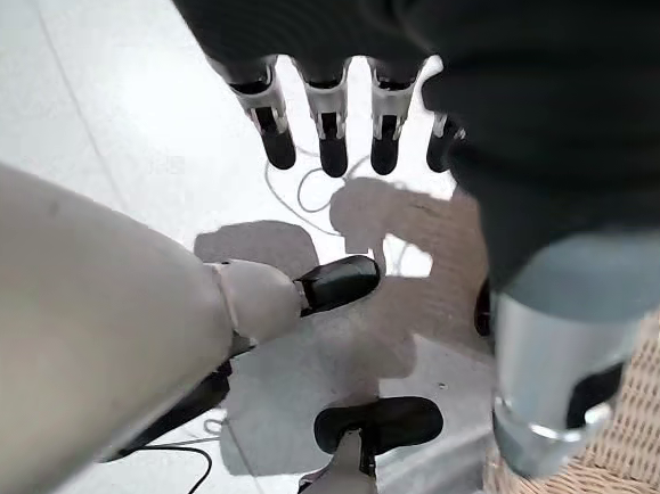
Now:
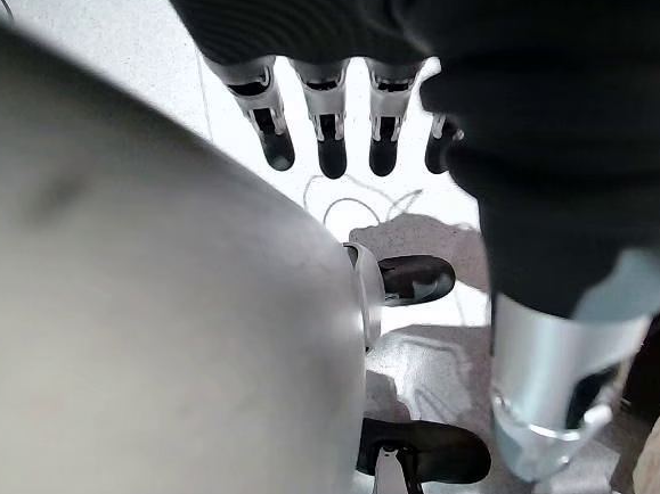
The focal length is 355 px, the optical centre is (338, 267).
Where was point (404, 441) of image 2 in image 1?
[367, 420]
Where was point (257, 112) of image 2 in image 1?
on the gripper
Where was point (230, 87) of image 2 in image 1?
on the gripper
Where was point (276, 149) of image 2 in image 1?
on the gripper
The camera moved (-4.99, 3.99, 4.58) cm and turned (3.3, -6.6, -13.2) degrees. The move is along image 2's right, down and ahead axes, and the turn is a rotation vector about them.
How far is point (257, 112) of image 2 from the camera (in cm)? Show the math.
In image 1: it moves with the camera, so can't triangulate
Depth ≈ 14.4 cm
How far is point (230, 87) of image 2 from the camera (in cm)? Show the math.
In image 1: it moves with the camera, so can't triangulate
Depth ≈ 12.5 cm
